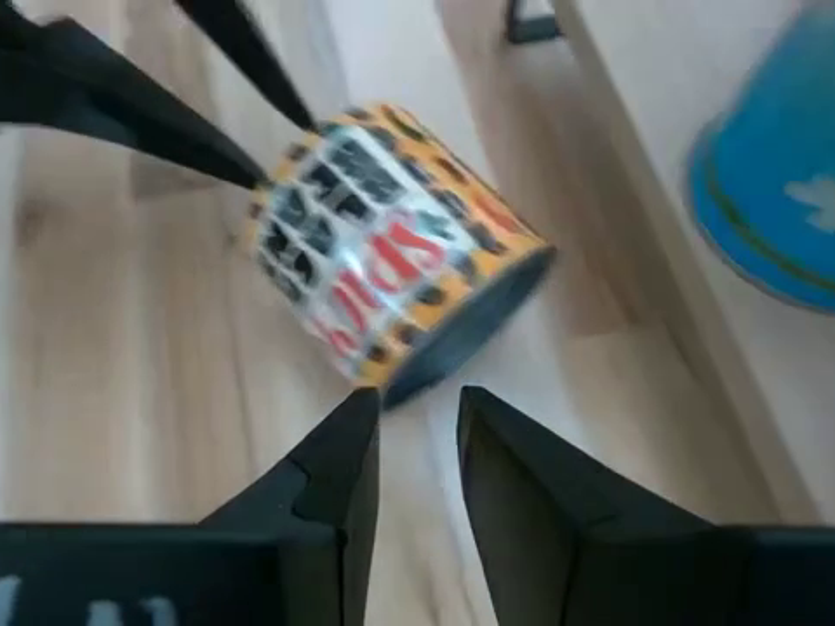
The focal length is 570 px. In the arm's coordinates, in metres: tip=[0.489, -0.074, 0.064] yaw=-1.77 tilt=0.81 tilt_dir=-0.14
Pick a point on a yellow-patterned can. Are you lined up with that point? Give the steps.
Yellow-patterned can: at (397, 251)
Going straight down, the gripper lands at: (416, 475)
Gap right in the picture ≈ -0.004 m
Gap up in the picture ≈ 0.037 m
Picture right, in the arm's axes = (cos(yaw), sin(yaw)) = (cos(-1.77), sin(-1.77)) = (-0.198, -0.980)
Picture up, in the arm's axes = (-sin(yaw), cos(yaw)) = (0.980, -0.198)
Move = gap right × picture right + gap up × picture up = -0.004 × (-0.198, -0.980) + 0.037 × (0.980, -0.198) = (0.037, -0.003) m
Goal = tip + move = (0.489, -0.074) + (0.037, -0.003) = (0.526, -0.077) m
Distance to move = √(0.037² + (-0.003)²) = 0.037 m
Lined up (within 0.02 m)? 0.037 ≥ 0.02, so no
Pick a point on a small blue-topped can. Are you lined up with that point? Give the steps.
Small blue-topped can: at (802, 176)
Going straight down, the gripper lands at: (416, 475)
Gap right in the picture ≈ 0.076 m
Gap up in the picture ≈ 0.044 m
Picture right, in the arm's axes = (cos(yaw), sin(yaw)) = (cos(-1.77), sin(-1.77)) = (-0.198, -0.980)
Picture up, in the arm's axes = (-sin(yaw), cos(yaw)) = (0.980, -0.198)
Move = gap right × picture right + gap up × picture up = 0.076 × (-0.198, -0.980) + 0.044 × (0.980, -0.198) = (0.028, -0.083) m
Goal = tip + move = (0.489, -0.074) + (0.028, -0.083) = (0.517, -0.157) m
Distance to move = √(0.028² + (-0.083)²) = 0.088 m
Lined up (within 0.02 m)? 0.088 ≥ 0.02, so no
